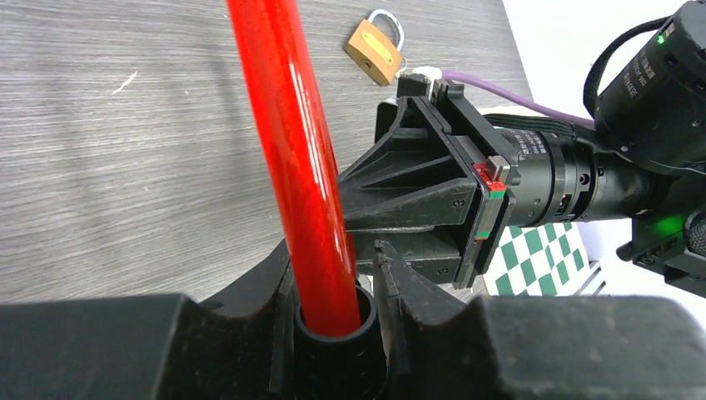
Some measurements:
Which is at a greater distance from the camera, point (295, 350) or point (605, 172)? point (605, 172)
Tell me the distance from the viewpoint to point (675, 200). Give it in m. 0.191
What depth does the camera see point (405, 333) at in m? 0.080
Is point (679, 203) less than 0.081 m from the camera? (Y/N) N.
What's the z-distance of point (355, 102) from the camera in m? 0.400
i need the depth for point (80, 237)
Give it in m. 0.228
